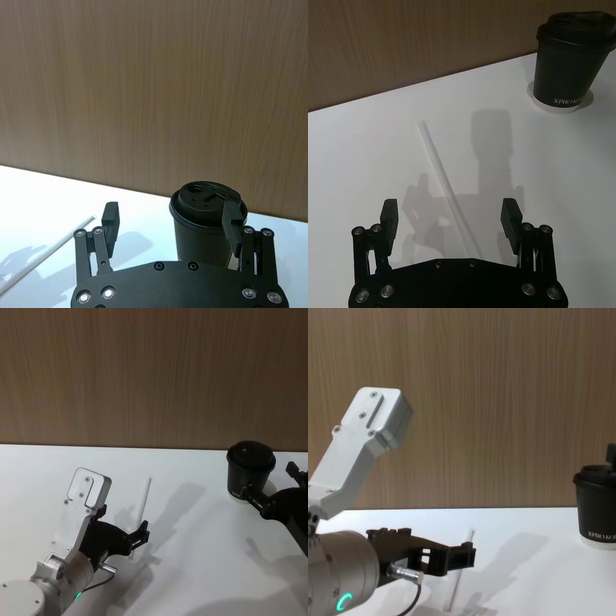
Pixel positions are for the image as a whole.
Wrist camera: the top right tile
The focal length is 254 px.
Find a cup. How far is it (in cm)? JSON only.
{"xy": [573, 64], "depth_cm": 27.9}
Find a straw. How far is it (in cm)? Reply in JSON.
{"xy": [438, 163], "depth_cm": 28.4}
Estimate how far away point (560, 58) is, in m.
0.28
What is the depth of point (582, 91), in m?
0.31
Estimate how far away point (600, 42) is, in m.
0.26
